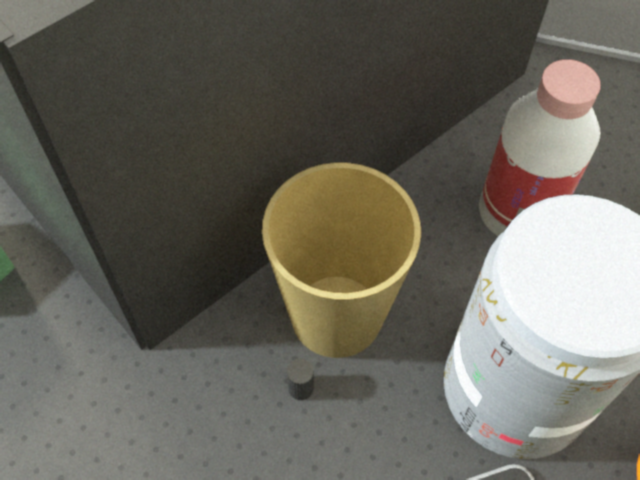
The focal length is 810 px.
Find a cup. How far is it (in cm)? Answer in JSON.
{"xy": [340, 253], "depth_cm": 48.6}
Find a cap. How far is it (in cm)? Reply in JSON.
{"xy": [300, 379], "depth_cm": 44.7}
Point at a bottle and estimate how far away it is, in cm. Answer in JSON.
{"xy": [542, 144], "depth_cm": 44.3}
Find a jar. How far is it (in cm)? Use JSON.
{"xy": [549, 327], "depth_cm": 33.1}
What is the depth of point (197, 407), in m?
0.468
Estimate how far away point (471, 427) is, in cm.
44.4
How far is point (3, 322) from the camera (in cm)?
49.4
